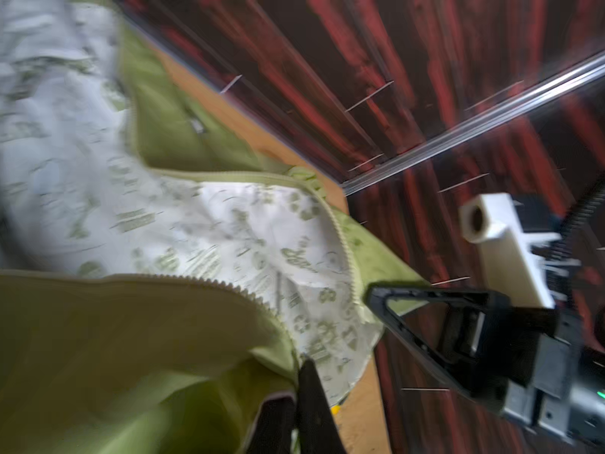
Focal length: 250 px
The vector from the surface at 515,420 to the surface at 327,429 has a length of 13.6cm.
The direct distance between the surface at 266,97 and the surface at 449,416 works out to 79.1cm.
The distance between the camera and the surface at 515,420 comes out to 13.6cm.
